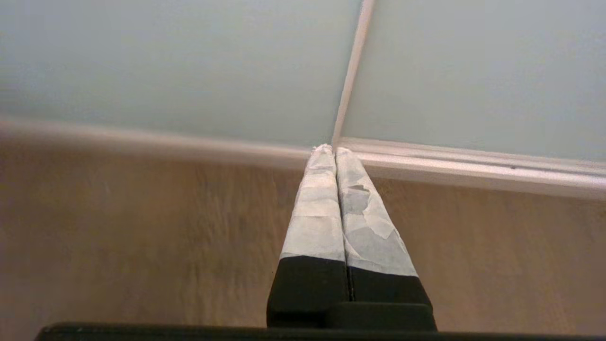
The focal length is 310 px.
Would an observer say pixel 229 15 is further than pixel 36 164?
No

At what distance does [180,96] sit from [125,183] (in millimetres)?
327

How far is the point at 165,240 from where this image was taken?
28.71 inches

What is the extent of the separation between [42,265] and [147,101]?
45.3 cm

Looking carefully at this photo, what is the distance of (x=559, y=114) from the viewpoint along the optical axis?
589 millimetres

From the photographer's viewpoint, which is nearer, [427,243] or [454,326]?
[454,326]

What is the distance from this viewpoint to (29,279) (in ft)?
2.207

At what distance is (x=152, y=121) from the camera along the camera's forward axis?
717 mm

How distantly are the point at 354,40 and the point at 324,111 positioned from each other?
183 mm

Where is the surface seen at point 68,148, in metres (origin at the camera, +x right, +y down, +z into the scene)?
(-0.652, -0.066, 0.824)

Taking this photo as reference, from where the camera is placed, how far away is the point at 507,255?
77.5cm

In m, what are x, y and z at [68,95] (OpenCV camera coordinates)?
(-0.513, -0.167, 0.647)

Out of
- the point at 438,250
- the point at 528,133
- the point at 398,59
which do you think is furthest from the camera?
the point at 438,250

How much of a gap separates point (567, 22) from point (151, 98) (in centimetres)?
72.5

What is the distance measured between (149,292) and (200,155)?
0.352 meters

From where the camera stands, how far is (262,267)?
716mm

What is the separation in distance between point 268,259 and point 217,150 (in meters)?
0.309

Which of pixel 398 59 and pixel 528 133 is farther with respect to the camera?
pixel 528 133

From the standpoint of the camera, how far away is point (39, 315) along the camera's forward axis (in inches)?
25.30

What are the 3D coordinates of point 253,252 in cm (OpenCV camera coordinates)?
(-12.4, 19.2, 73.0)

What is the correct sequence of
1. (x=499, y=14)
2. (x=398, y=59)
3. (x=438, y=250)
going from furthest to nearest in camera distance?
(x=438, y=250) > (x=398, y=59) > (x=499, y=14)

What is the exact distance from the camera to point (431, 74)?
0.511 m

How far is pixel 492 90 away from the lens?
0.536 m
